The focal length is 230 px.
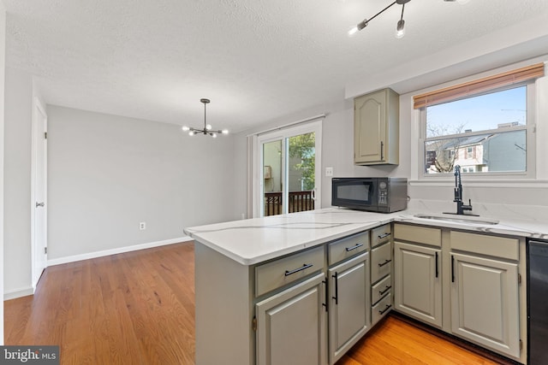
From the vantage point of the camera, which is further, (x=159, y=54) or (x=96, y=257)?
(x=96, y=257)

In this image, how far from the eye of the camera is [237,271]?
107 cm

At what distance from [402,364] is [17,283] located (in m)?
3.56

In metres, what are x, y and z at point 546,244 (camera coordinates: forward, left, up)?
(1.34, -1.58, -0.36)

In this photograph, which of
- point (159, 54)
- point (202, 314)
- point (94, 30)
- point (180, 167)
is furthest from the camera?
point (180, 167)

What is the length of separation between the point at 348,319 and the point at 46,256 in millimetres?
3990

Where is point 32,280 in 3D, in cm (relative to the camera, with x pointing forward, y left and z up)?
(242, 254, -103)

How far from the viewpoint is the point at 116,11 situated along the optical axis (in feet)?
4.93

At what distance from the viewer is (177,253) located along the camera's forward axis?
3748mm

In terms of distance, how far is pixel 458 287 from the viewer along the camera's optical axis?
166 cm

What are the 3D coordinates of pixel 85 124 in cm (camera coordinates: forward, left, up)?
(347, 284, 88)

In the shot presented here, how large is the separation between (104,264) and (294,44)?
12.2 ft

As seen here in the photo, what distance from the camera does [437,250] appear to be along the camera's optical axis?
68.7 inches

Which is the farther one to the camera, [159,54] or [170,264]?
[170,264]

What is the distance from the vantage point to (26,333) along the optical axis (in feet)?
5.86

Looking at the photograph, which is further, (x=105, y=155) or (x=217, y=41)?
(x=105, y=155)

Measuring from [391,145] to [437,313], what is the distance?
153 cm

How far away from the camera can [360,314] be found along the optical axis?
1593 millimetres

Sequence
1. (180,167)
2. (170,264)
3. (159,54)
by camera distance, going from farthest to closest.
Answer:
(180,167), (170,264), (159,54)

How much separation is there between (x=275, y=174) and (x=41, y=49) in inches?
127

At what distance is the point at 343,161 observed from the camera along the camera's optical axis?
3047 millimetres

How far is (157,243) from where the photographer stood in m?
4.13

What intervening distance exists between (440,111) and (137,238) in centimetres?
465
